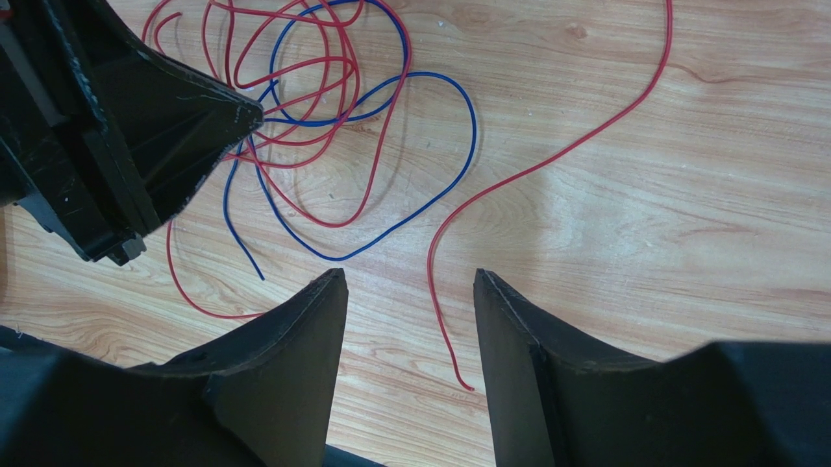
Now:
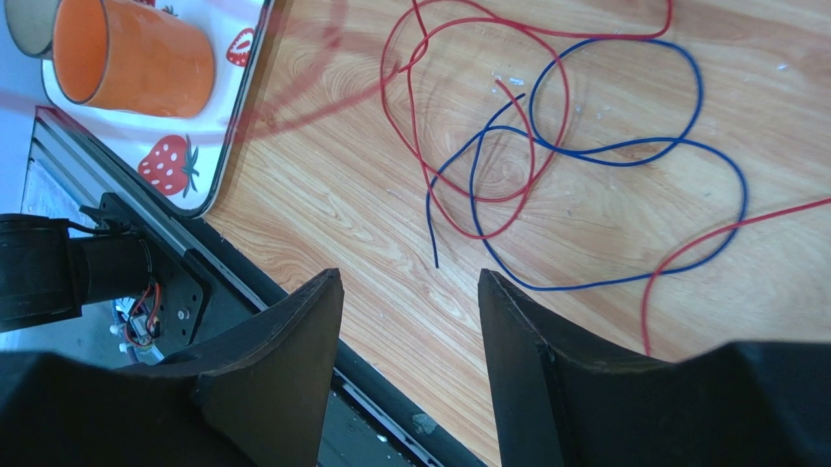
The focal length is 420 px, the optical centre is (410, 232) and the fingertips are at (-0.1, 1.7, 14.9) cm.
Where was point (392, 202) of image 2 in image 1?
[180, 237]
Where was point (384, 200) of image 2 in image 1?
[171, 238]
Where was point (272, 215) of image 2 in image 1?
[66, 290]
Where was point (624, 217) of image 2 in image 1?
[374, 186]
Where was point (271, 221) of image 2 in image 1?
[67, 297]
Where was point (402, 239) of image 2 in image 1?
[201, 269]
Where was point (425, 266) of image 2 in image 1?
[231, 288]
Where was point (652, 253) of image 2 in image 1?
[407, 209]
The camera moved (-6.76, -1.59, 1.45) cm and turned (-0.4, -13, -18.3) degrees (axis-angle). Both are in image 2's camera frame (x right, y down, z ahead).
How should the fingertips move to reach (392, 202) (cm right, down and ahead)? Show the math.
In image 1: (180, 237)
Lens distortion: small
Without the rotation = (180, 237) rotated by (0.4, 13, 18.3) degrees = (300, 182)
Parallax in x = 300 - 392 = -92 px
Pixels from centre = 300 - 410 = -110 px
Depth = (focal length · move right - pixels from centre · move ahead) / parallax = (420 · (-6.76) - (-110) · 1.45) / (-92) = (-2839.2 - (-159.5)) / (-92) = -2679.7 / (-92) = 29.1 cm
Right of the camera = (x - centre x) · depth / focal length = (392 - 410) · 29.1 / 420 = -1.2 cm
Down from the camera = (y - centre y) · depth / focal length = (202 - 232) · 29.1 / 420 = -2.1 cm
Offset = (right, down, depth) - fingertips = (-1.2, -2.1, 29.1) - (-0.1, 1.7, 14.9) = (-1.1, -3.8, 14.2) cm
Between the fingers? no
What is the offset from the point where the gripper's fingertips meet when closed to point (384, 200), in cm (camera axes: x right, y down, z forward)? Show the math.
In image 1: (171, 238)
Lens distortion: small
Without the rotation = (171, 238) rotated by (0.4, 13, 18.3) degrees = (292, 180)
Parallax in x = 292 - 384 = -92 px
Pixels from centre = 292 - 410 = -118 px
Depth = (focal length · move right - pixels from centre · move ahead) / parallax = (420 · (-6.76) - (-118) · 1.45) / (-92) = (-2839.2 - (-171.1)) / (-92) = -2668.1 / (-92) = 29.0 cm
Right of the camera = (x - centre x) · depth / focal length = (384 - 410) · 29.0 / 420 = -1.8 cm
Down from the camera = (y - centre y) · depth / focal length = (200 - 232) · 29.0 / 420 = -2.2 cm
Offset = (right, down, depth) - fingertips = (-1.8, -2.2, 29.0) - (-0.1, 1.7, 14.9) = (-1.7, -3.9, 14.1) cm
Between the fingers? no
